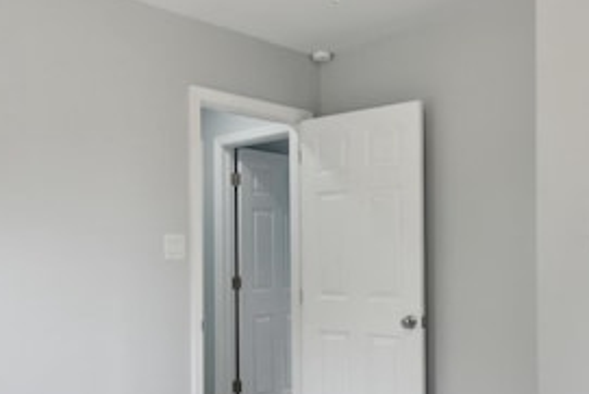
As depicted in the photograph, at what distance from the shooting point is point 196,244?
11.2 ft

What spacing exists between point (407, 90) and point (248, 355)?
226 centimetres

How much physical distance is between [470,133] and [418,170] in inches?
12.6

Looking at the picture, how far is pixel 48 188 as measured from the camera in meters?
2.84

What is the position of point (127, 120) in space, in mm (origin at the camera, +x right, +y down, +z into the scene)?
(-793, -354, 3153)

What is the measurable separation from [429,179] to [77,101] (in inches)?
71.9

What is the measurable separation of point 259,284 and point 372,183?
62.1 inches

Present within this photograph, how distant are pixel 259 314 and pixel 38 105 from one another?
2.54 meters

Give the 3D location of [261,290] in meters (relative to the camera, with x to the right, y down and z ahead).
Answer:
(-0.24, 0.70, 4.90)

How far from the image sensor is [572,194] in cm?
266

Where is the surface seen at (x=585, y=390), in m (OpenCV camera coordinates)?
(1.14, 0.76, 2.57)

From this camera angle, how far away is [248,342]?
15.7 feet

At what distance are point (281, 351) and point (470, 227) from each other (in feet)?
7.09

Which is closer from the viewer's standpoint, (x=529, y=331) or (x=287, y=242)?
(x=529, y=331)

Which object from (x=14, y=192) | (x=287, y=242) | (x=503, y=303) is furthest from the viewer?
(x=287, y=242)

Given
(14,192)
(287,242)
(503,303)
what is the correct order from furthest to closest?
1. (287,242)
2. (503,303)
3. (14,192)

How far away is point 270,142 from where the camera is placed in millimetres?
4884

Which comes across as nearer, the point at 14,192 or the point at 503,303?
the point at 14,192

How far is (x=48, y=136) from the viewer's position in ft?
9.38

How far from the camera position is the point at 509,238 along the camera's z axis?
3.26m

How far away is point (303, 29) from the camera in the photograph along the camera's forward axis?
12.0 feet

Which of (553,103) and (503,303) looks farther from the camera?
(503,303)

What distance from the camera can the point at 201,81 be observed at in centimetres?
349
